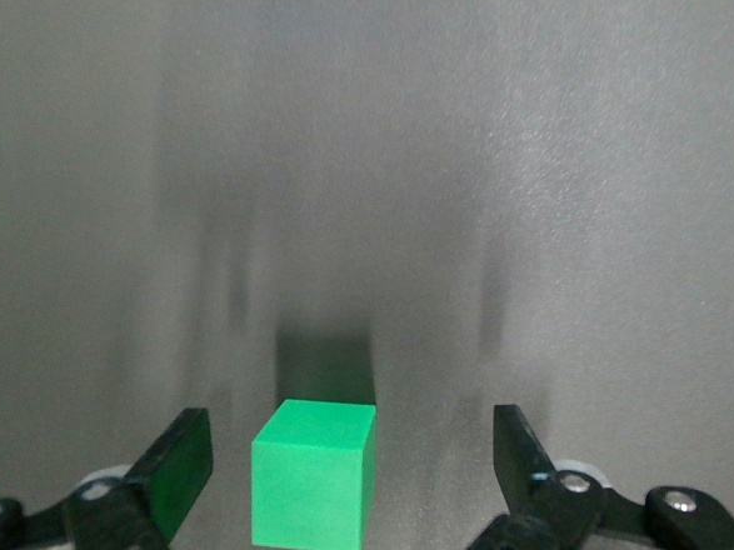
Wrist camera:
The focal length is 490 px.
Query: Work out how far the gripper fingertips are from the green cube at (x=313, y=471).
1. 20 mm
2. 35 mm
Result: 1.
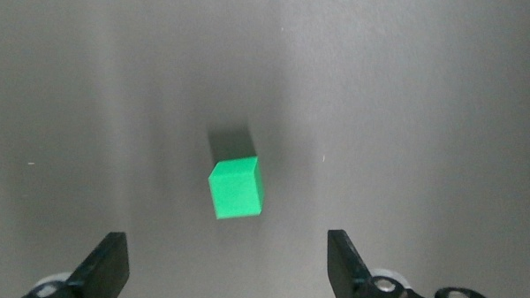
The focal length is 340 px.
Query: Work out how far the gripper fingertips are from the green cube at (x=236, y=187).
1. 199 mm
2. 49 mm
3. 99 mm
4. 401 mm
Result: 3.
